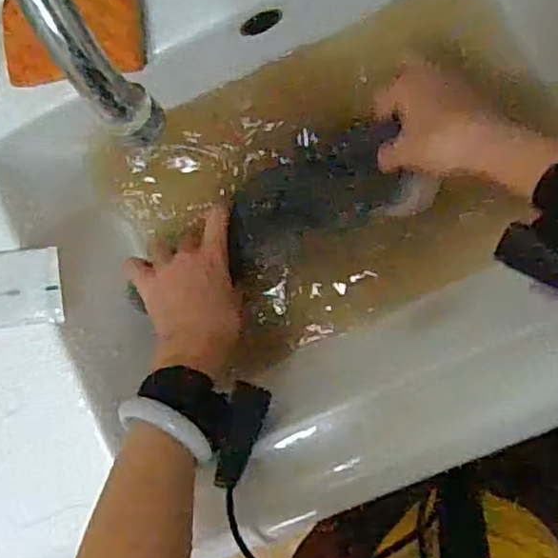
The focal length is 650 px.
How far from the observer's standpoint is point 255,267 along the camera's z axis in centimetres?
58.9

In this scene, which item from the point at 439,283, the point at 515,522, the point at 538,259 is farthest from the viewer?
the point at 439,283

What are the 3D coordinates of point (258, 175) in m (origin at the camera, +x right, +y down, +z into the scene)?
(-0.019, -0.094, 0.578)

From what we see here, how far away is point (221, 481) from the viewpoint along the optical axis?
46.8 cm

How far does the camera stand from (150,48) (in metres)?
0.46

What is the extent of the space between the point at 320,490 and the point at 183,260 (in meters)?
0.20

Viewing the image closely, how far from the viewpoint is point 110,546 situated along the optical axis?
38.8 centimetres

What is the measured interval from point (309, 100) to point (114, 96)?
1.102ft

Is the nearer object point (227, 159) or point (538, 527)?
point (538, 527)

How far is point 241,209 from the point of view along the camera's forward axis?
58.4 cm

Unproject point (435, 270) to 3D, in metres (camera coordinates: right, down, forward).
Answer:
(0.133, -0.009, 0.559)

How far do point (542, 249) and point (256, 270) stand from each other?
0.25 m

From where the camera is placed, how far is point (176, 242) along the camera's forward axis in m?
0.56

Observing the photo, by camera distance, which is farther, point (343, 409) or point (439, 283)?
point (439, 283)

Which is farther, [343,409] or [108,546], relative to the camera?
[343,409]

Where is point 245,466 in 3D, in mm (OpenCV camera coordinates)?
(-25, 130, 476)

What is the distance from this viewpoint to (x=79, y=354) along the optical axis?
514mm

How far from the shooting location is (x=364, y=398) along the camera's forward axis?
1.613ft

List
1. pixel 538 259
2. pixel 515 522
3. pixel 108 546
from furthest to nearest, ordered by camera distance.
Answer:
pixel 515 522, pixel 538 259, pixel 108 546

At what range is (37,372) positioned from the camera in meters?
0.51

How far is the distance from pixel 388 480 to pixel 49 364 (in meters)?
0.27

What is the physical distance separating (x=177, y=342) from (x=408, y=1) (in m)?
0.33

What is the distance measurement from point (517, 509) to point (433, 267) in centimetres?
19.1
